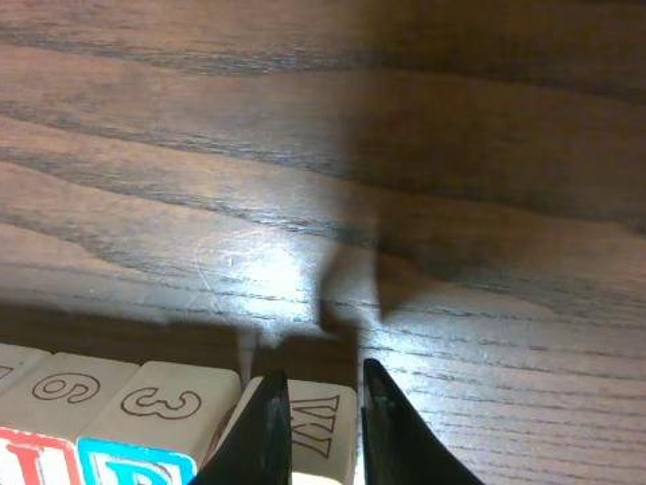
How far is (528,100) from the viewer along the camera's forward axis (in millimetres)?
87

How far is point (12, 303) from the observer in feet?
0.418

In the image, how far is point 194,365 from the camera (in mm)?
123

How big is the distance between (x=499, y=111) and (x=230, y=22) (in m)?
0.059

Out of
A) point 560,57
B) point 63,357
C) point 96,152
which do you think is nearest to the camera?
point 560,57

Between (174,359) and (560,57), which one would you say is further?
(174,359)

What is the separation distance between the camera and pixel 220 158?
0.102 meters

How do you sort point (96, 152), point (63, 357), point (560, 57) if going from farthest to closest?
point (63, 357), point (96, 152), point (560, 57)

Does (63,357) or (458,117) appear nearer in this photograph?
(458,117)

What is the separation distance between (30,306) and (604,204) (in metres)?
0.152

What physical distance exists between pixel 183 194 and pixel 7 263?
0.062m

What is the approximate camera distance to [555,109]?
3.43 inches

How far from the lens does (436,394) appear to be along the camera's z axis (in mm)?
113

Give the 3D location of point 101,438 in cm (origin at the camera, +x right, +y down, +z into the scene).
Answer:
(-5.0, 4.5, 9.8)

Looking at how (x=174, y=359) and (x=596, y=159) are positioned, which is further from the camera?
(x=174, y=359)

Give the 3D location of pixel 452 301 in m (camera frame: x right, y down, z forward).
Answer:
(0.031, 0.014, 0.104)

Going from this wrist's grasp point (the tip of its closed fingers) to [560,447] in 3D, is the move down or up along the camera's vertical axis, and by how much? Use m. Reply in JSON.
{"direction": "down", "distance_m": 0.018}

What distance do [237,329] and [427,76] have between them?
0.077m

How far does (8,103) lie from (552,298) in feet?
0.457

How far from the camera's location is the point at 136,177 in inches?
4.22

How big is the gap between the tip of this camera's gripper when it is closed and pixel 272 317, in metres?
0.026

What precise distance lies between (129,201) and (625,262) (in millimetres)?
116

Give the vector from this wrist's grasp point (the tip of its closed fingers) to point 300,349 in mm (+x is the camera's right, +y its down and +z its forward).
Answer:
(-3, -6, 21)

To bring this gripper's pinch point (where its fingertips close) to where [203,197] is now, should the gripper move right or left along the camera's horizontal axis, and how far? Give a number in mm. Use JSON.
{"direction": "left", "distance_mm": 27}

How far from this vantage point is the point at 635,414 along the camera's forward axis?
0.105 m

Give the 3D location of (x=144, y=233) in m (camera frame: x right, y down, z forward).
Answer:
(-0.046, -0.002, 0.112)

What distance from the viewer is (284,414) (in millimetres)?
86
